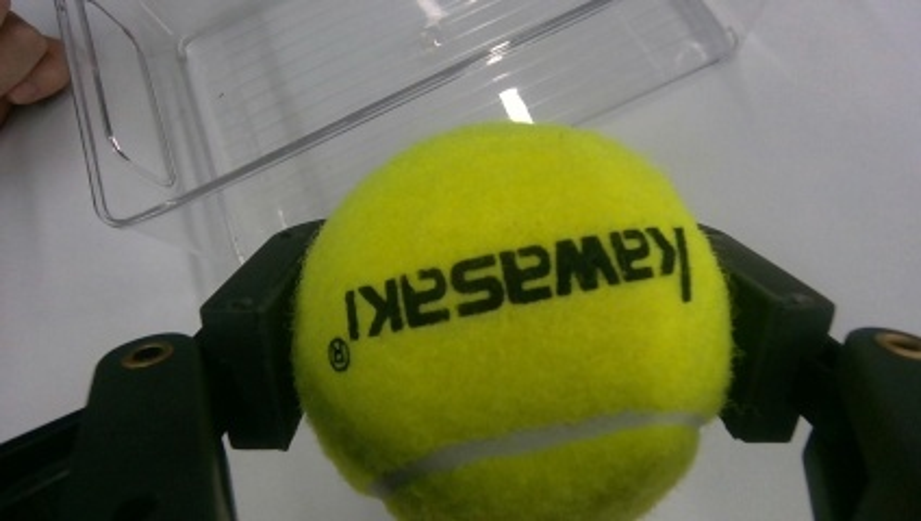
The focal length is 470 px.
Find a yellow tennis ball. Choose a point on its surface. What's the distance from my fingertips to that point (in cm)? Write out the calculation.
Where the fingertips would meet: at (497, 287), depth ≈ 11.2 cm
Yellow tennis ball: at (513, 341), depth ≈ 5.9 cm
Ahead = object depth - fingertip depth = 5.9 - 11.2 = -5.3 cm
Right of the fingertips ≈ -0.2 cm
Down from the fingertips ≈ 0.4 cm
Distance = sqrt(ahead^2 + right^2 + down^2) = sqrt((-5.3)^2 + (-0.2)^2 + 0.4^2) = 5.3 cm
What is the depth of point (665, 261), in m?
0.062
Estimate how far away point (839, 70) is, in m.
0.205
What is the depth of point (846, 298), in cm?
18.2
